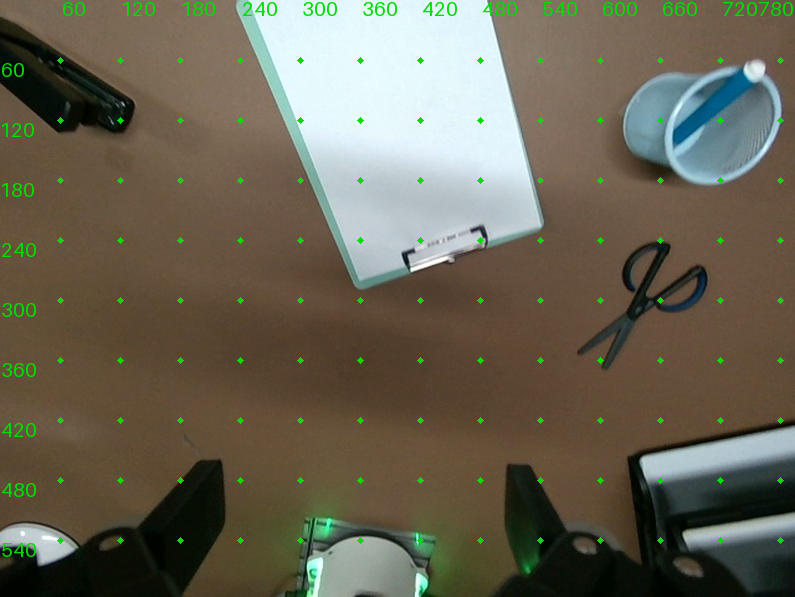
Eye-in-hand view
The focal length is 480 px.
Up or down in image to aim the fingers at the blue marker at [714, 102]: Up.
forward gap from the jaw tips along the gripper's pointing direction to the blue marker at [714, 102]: 24.8 cm.
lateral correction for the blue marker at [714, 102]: 27.1 cm to the right.
